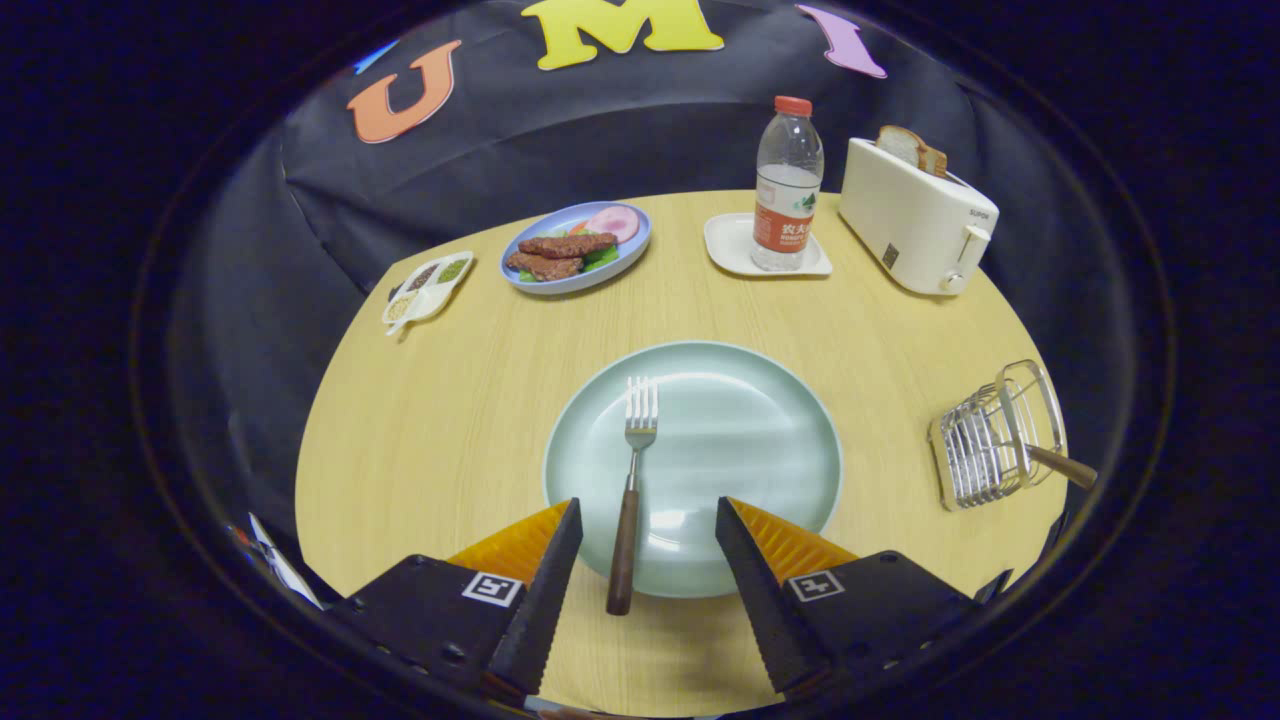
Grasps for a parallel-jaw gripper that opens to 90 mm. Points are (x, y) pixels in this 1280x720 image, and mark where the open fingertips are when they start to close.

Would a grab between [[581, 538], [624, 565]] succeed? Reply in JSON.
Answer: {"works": false, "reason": "finger_hits_object"}

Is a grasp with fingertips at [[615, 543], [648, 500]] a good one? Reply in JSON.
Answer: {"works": false, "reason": "finger_hits_object"}

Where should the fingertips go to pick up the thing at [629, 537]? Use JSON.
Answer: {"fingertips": [[609, 507], [655, 507]]}

